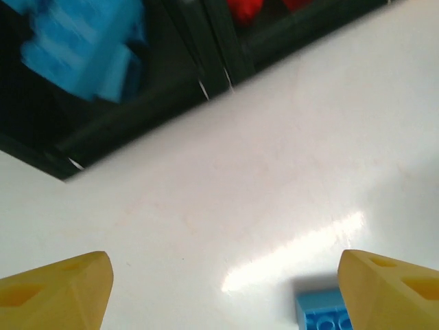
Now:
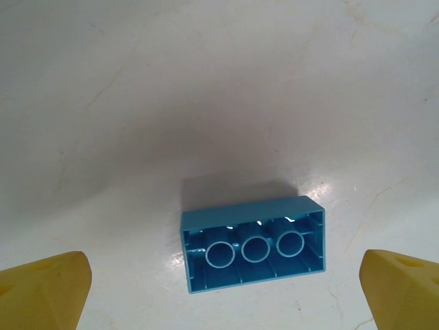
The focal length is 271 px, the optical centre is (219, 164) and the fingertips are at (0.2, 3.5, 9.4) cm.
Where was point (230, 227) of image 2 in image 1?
[336, 309]
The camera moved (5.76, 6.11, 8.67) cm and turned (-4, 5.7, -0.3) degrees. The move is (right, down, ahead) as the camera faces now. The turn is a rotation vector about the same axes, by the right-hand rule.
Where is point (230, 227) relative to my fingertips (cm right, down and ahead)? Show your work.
In image 1: (336, 309)
Lens distortion: small
Without the rotation = (336, 309) rotated by (4, -5.7, 0.3) degrees = (301, 281)
Parallax in x = 301 - 230 = 71 px
Pixels from centre = 301 - 219 = 82 px
Depth = (focal length * move right - pixels from centre * move ahead) / parallax = (271 * 5.76 - 82 * 8.67) / 71 = (1560.96 - 710.94) / 71 = 850.02 / 71 = 12.0 cm
Right of the camera = (x - centre x) * depth / focal length = (230 - 219) * 12.0 / 271 = 0.5 cm
Down from the camera = (y - centre y) * depth / focal length = (227 - 164) * 12.0 / 271 = 2.8 cm
From the fingertips = (right, down, depth) - fingertips = (0.5, 2.8, 12.0) - (0.2, 3.5, 9.4) = (0.3, -0.7, 2.6) cm
Between the fingers? no
